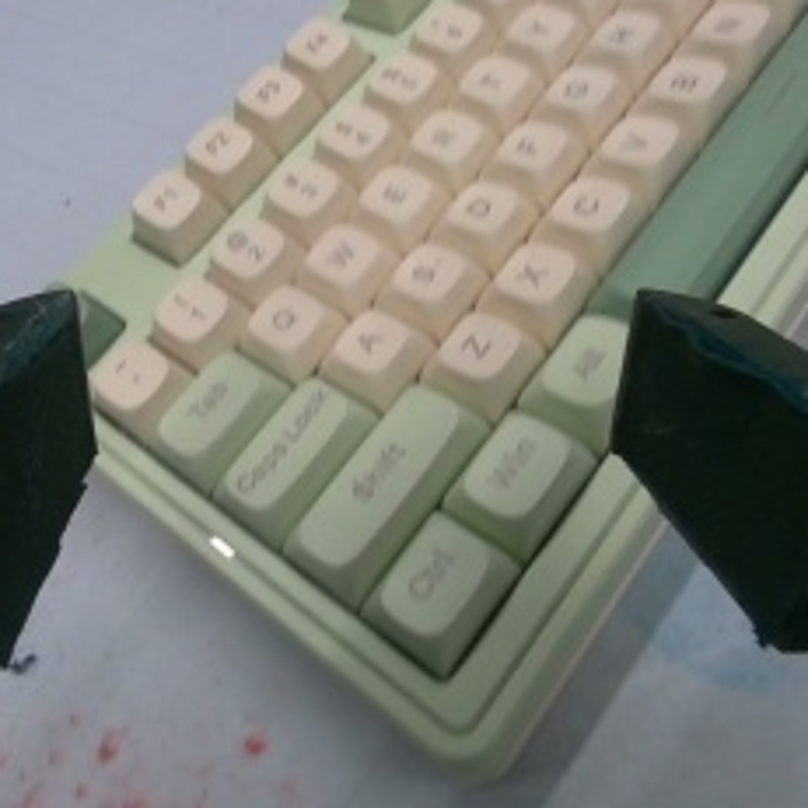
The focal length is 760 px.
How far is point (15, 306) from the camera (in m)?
0.101
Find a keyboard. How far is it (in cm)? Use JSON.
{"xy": [519, 145], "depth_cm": 16.3}
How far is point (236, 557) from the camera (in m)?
0.142
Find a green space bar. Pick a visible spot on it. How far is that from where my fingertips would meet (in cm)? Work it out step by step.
Where the fingertips would meet: at (349, 356), depth ≈ 10.8 cm
Green space bar: at (704, 229), depth ≈ 14.1 cm
Ahead = object depth − fingertip depth = 14.1 − 10.8 = 3.3 cm
Right of the fingertips ≈ 6.8 cm
Down from the fingertips ≈ -2.5 cm
Total distance = √(ahead² + right² + down²) = √(3.3² + 6.8² + (-2.5)²) = 8.0 cm
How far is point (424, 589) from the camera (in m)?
0.122
